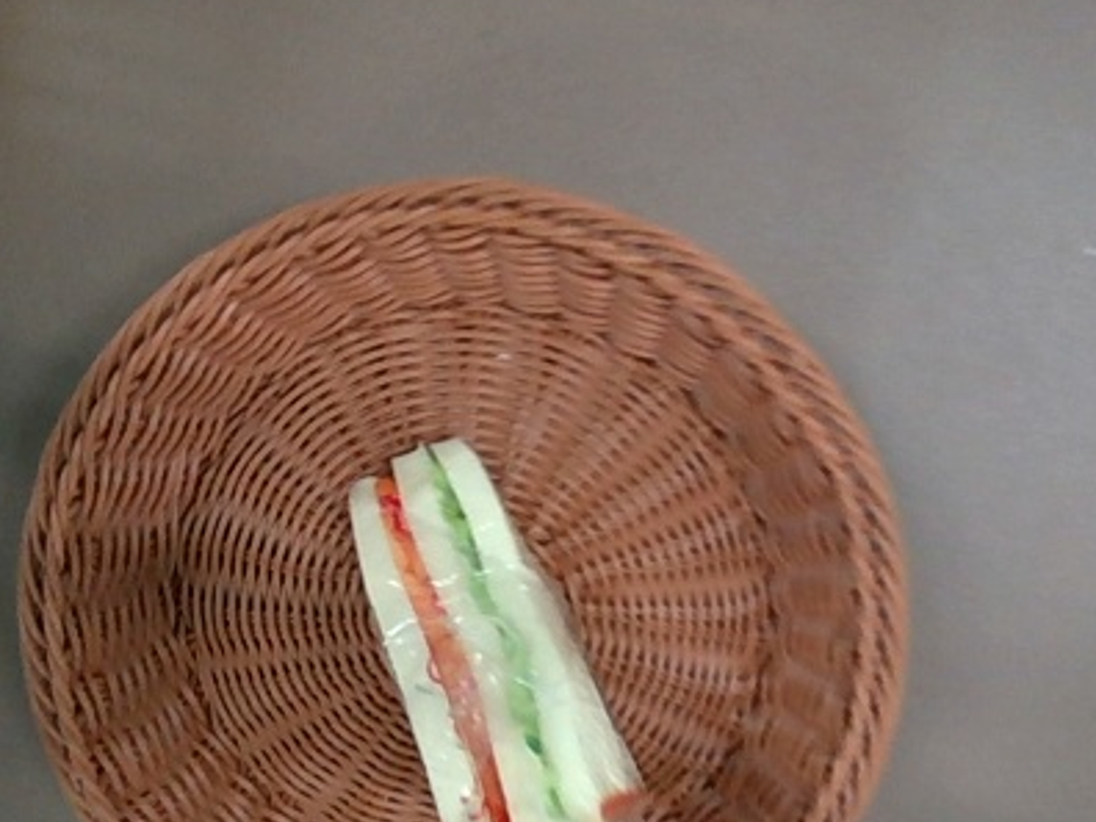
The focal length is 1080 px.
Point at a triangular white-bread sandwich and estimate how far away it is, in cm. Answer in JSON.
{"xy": [530, 770], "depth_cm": 29.6}
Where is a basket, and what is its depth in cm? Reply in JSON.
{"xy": [685, 466], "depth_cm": 38.1}
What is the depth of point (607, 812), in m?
0.295
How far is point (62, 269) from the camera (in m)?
0.389
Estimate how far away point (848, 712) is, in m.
0.352
